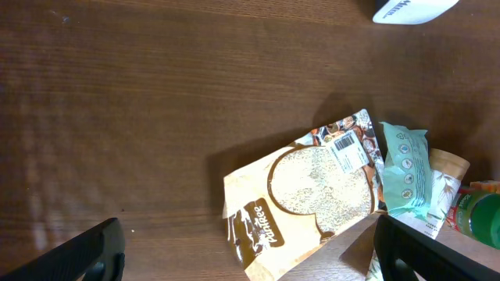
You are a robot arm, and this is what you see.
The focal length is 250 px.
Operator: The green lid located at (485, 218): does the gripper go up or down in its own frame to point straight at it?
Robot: down
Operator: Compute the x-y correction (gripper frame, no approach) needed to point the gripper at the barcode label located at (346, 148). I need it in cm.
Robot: right: 12.6 centimeters / down: 8.3 centimeters
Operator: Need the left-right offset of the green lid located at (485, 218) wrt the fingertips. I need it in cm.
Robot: right: 28.1 centimeters
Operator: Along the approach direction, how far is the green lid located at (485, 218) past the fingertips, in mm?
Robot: 159 millimeters
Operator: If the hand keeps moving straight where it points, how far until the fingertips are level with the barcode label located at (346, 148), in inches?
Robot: 8.8 inches
